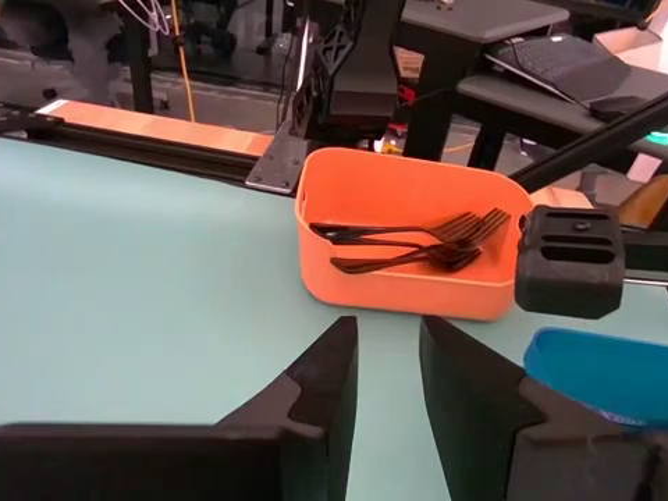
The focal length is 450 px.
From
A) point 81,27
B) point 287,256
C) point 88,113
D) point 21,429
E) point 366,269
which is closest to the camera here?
point 21,429

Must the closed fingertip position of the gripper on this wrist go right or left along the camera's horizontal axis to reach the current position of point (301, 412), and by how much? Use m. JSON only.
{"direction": "left", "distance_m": 0.017}

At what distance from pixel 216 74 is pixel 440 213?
3005 millimetres

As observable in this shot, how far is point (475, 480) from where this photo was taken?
70mm

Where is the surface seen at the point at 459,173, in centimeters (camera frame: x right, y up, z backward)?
(12.0, 7.3, -42.5)

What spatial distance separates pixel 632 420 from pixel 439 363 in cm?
31.1

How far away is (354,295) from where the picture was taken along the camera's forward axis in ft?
1.16

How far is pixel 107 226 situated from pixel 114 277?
0.07 meters

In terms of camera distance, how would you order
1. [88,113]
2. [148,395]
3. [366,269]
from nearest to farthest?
[148,395], [366,269], [88,113]

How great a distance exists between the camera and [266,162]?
509 mm

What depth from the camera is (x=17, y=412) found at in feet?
0.87

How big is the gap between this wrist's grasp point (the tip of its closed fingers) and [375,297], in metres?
0.24

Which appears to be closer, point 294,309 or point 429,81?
point 294,309

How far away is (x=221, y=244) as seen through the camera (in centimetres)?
41.2

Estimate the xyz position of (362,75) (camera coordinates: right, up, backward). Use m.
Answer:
(0.026, 0.156, -0.402)

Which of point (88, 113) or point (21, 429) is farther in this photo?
point (88, 113)

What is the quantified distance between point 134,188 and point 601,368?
1.428 ft

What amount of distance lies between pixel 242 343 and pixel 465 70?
62.2cm

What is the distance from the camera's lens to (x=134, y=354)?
0.31m

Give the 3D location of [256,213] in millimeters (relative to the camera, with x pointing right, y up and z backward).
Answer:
(-76, 36, -449)

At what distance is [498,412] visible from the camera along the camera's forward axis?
0.204 ft

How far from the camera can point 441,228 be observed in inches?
17.33

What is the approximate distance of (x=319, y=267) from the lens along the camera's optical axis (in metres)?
0.34

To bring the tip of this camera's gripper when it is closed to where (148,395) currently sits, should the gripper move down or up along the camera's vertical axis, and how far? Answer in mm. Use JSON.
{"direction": "down", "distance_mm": 72}

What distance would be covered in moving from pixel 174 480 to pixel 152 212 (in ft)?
1.43

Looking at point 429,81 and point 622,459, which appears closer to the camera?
point 622,459

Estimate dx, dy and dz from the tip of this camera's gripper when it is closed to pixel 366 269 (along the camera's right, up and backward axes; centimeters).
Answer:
(1.2, 0.6, -22.5)
